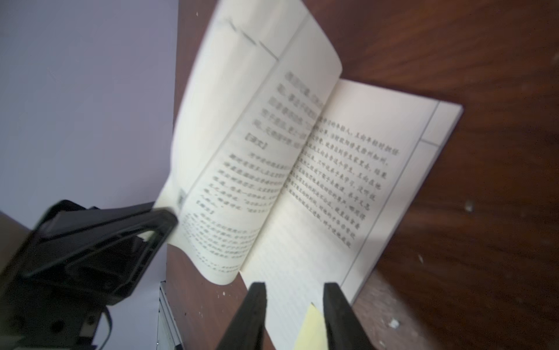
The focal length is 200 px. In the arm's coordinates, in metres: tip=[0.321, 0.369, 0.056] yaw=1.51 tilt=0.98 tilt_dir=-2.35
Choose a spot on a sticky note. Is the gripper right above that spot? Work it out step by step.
Sticky note: at (311, 330)
Where the gripper would land: (333, 270)
Offset right in the image ≈ -0.019 m
Offset up in the image ≈ -0.040 m
Image right, in the arm's axes = (cos(yaw), sin(yaw)) = (cos(1.51), sin(1.51)) = (0.061, 0.998)
Image up, in the arm's axes = (-sin(yaw), cos(yaw)) = (-0.998, 0.061)
Move = offset right * image right + offset up * image up = -0.019 * (0.061, 0.998) + (-0.040) * (-0.998, 0.061) = (0.039, -0.021) m
Target = tip + move = (0.321, 0.369) + (0.039, -0.021) = (0.360, 0.348) m
Length of the move = sqrt(0.039^2 + (-0.021)^2) = 0.044 m
Lined up (within 0.02 m)? 0.044 >= 0.02, so no
